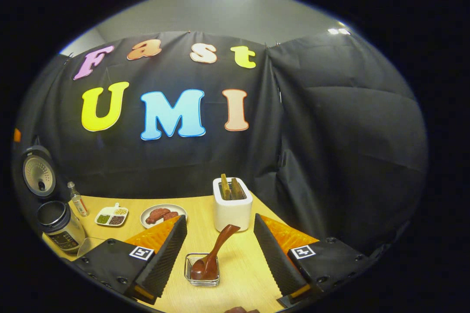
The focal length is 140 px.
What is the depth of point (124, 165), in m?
0.638
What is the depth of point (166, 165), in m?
0.719
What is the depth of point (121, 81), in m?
0.525
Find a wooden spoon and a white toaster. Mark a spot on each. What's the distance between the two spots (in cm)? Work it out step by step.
Wooden spoon: at (212, 258), depth ≈ 22.4 cm
White toaster: at (232, 204), depth ≈ 40.2 cm
Offset in the image plane ≈ 9.8 cm
Depth offset = 40.2 − 22.4 = 17.8 cm
Distance = √(offset in the image plane² + depth offset²) = √(9.8² + 17.8²) = 20.3 cm
